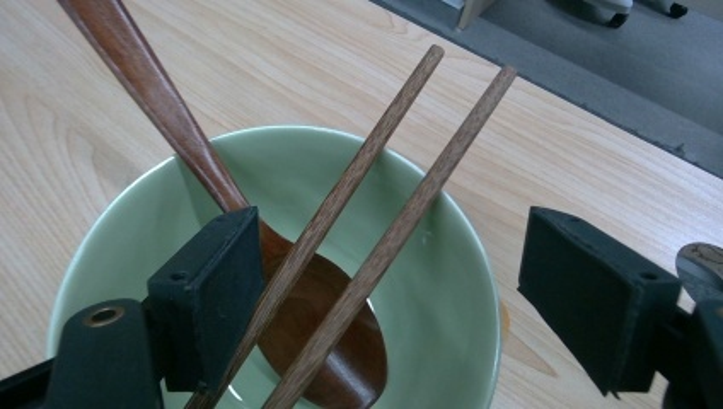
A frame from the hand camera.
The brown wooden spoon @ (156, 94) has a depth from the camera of 0.119 meters.
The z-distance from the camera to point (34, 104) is 0.215 meters.
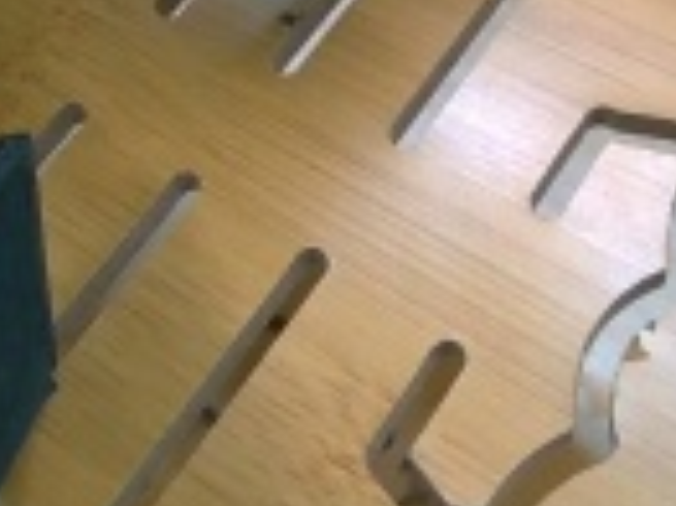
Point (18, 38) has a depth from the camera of 0.105 meters.
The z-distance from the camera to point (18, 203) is 0.083 meters.
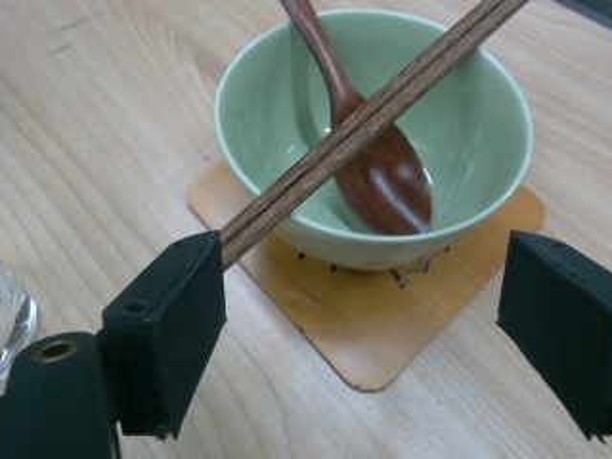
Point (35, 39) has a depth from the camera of 0.287 meters.
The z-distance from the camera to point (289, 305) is 0.187 meters.
